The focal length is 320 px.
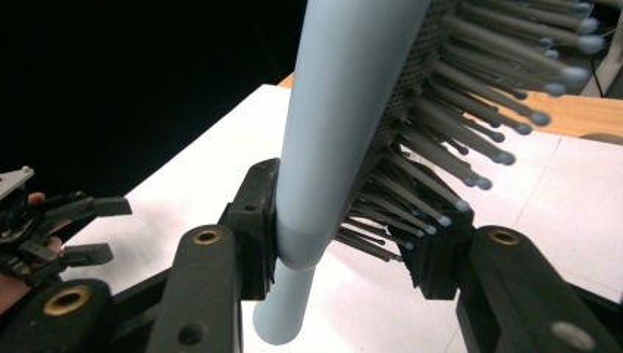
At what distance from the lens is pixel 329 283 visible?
0.298 metres

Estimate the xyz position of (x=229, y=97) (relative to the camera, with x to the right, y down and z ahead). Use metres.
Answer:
(-0.337, -0.335, 1.342)

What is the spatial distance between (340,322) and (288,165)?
23.6 cm

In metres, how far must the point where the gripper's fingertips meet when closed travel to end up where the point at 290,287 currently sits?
0.036

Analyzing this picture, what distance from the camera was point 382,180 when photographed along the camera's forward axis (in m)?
0.080

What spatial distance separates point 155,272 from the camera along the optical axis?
386 millimetres

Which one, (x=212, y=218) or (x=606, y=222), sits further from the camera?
(x=212, y=218)

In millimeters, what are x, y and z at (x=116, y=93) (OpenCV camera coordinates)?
(-629, -273, 1031)

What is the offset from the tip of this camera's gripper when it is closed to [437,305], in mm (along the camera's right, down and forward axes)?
(92, 94, 141)

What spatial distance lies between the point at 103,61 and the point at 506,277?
3.971 feet

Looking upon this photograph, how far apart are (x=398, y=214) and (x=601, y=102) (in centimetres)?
43.0

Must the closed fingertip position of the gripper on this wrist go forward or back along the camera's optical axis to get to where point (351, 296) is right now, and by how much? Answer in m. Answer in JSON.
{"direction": "forward", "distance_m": 0.169}

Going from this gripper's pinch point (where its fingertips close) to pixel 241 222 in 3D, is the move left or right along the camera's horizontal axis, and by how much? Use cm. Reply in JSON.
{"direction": "left", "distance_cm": 2.6}

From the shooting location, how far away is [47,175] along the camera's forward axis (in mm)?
953

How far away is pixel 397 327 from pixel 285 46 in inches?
57.20

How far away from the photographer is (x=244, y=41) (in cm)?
133.4

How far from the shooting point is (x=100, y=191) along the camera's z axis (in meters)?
1.059

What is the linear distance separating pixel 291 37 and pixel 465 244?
62.22 inches

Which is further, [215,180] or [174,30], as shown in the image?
[174,30]

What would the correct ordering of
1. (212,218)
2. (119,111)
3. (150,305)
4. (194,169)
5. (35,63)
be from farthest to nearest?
(119,111), (35,63), (194,169), (212,218), (150,305)

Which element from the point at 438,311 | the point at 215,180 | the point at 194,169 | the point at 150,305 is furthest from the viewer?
the point at 194,169

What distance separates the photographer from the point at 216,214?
42.3cm

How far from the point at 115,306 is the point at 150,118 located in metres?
1.209

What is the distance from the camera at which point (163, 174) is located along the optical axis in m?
0.539

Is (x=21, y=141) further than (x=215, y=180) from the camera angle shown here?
Yes

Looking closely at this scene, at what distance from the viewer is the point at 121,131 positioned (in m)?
1.065

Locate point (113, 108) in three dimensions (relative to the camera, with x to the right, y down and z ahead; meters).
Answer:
(-0.640, -0.226, 1.033)
